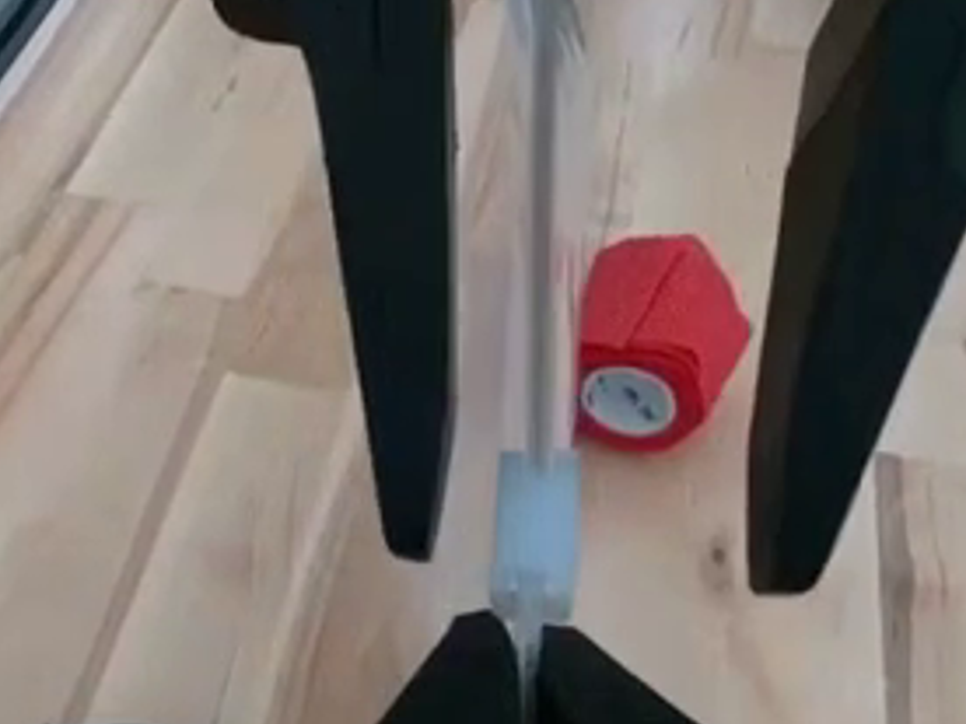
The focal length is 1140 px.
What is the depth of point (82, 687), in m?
0.319
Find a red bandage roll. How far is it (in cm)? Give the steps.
Location: (666, 327)
Opposite edges: (665, 239), (665, 445)
Apparent size = 445 - 239 = 206 px
Actual size: about 6.5 cm
Distance = focal length * actual size / apparent size = 1140 * 6.5 / 206 = 36.0 cm
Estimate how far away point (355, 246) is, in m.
0.101
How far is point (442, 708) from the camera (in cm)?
8.3
